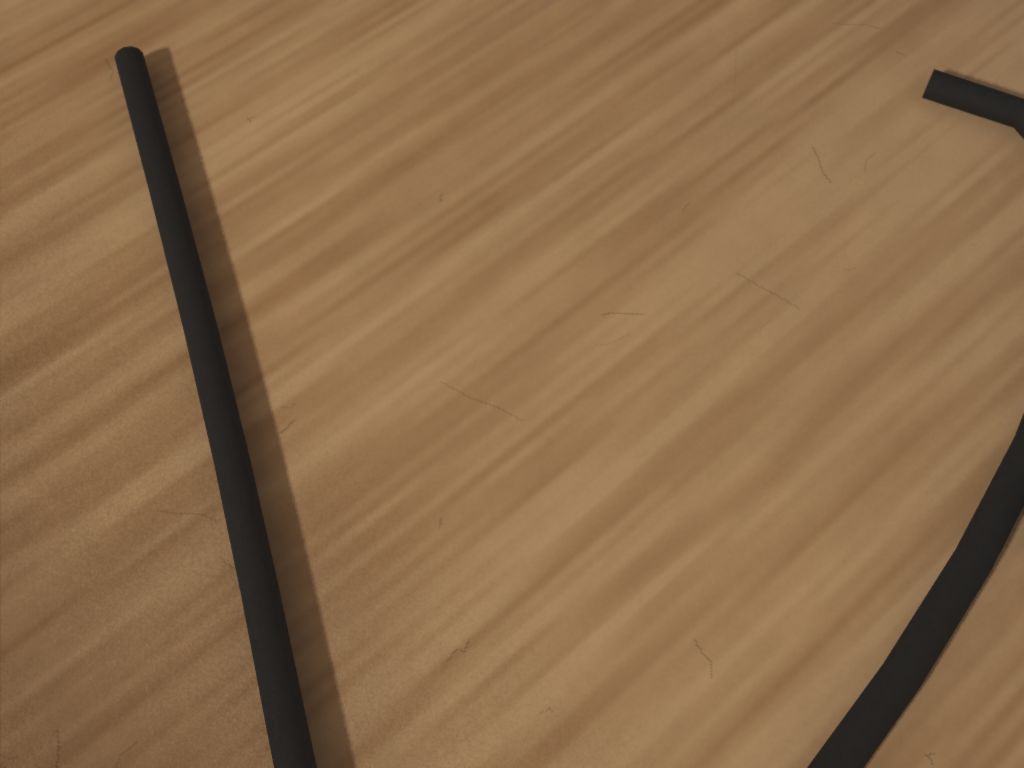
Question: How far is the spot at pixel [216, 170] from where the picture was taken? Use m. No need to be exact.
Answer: approximately 0.25 m

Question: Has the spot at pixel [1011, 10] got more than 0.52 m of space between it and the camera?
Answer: no

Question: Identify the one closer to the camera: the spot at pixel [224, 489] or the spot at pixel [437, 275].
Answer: the spot at pixel [224, 489]

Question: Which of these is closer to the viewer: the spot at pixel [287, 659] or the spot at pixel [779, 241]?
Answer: the spot at pixel [287, 659]

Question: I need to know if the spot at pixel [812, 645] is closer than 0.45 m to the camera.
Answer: yes

